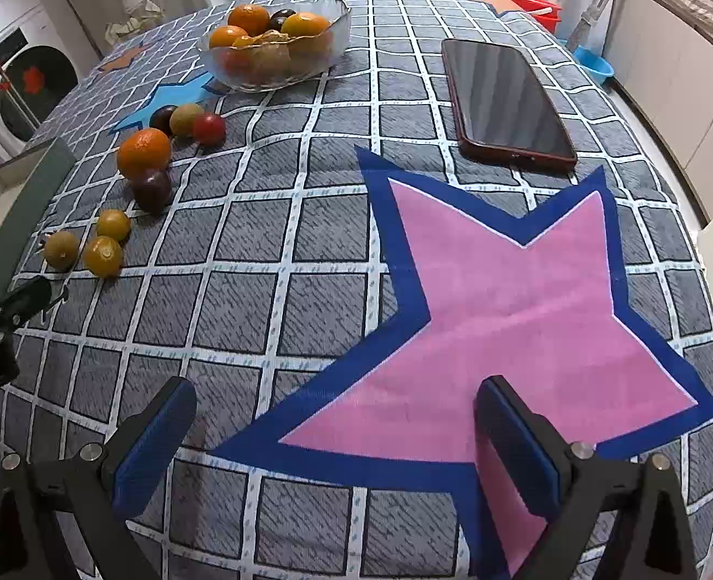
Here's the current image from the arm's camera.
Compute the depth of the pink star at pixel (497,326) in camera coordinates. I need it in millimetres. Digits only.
126
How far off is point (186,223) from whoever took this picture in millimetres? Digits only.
165
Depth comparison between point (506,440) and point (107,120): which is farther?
point (107,120)
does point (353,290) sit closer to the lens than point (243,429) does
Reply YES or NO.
NO
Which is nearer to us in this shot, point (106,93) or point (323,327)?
point (323,327)
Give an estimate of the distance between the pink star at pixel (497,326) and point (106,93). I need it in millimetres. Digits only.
505
